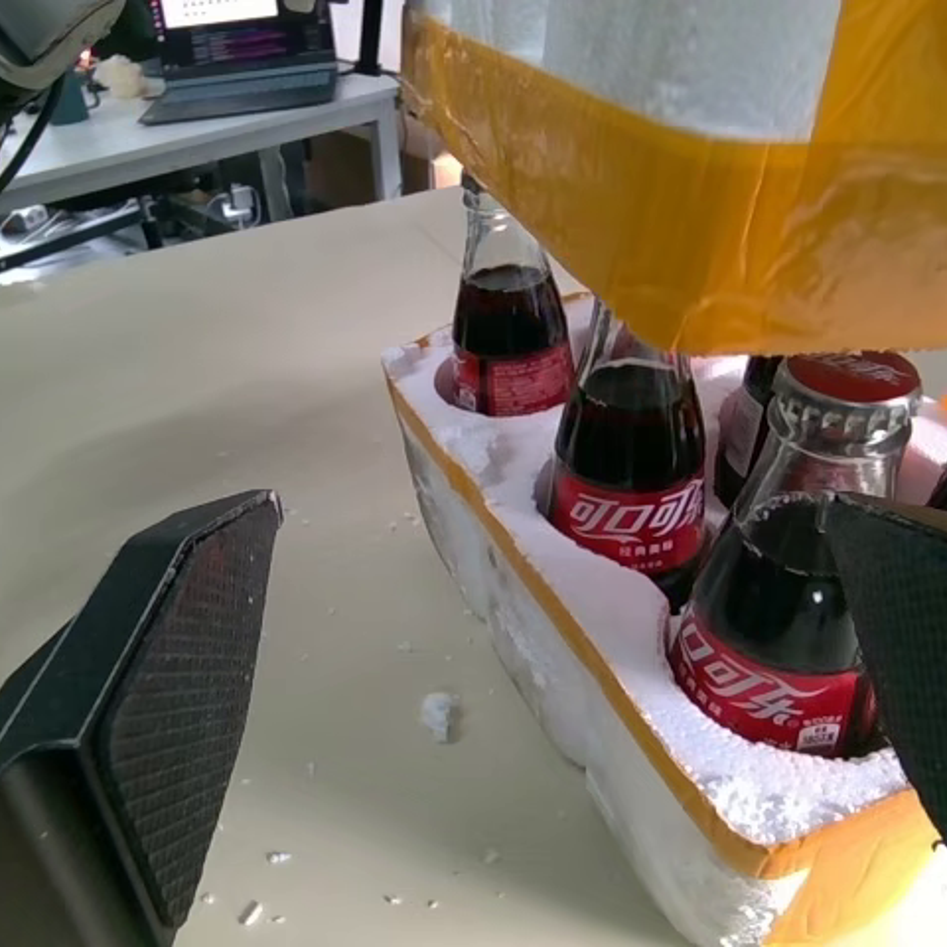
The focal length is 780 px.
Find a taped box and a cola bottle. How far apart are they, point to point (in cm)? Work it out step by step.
Taped box: pixel (756, 843), depth ≈ 16.8 cm
Cola bottle: pixel (626, 488), depth ≈ 23.8 cm
Difference in the image plane ≈ 7.6 cm
Depth difference = 23.8 - 16.8 = 7.0 cm
Total distance = √(difference in the image plane² + depth difference²) = √(7.6² + 7.0²) = 10.3 cm
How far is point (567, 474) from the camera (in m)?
0.25
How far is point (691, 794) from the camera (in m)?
0.18
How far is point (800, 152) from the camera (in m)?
0.09
